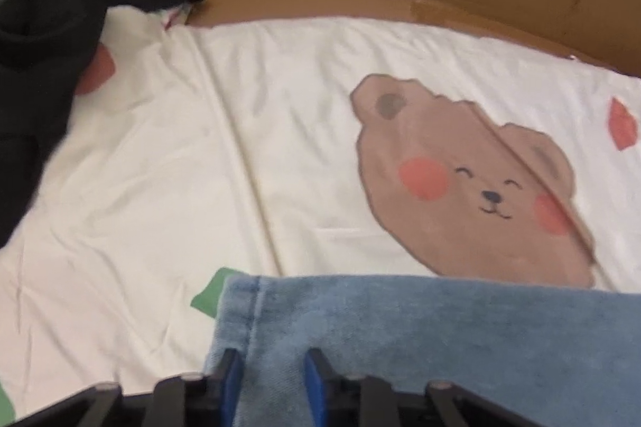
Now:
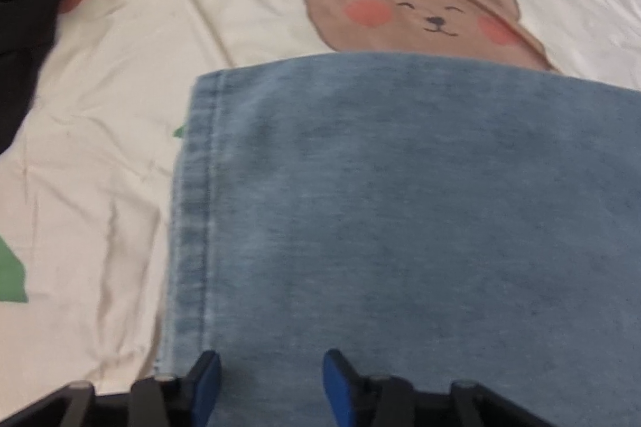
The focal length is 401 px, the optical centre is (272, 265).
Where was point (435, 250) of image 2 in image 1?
out of view
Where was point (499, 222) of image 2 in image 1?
out of view
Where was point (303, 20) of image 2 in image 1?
[351, 177]
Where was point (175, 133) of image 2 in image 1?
[193, 302]
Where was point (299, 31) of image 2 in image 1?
[346, 193]
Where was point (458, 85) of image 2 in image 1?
[511, 315]
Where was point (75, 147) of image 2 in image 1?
[78, 283]
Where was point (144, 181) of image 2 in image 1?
[153, 352]
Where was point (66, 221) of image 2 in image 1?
[63, 374]
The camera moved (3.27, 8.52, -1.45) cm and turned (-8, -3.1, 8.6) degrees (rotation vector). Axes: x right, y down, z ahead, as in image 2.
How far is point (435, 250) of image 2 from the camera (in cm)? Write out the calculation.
Match in image 1: out of view, so can't triangulate
Depth by eye ≈ 18.6 cm
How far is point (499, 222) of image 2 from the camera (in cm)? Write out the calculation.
Match in image 1: out of view, so can't triangulate
Depth by eye ≈ 18.9 cm
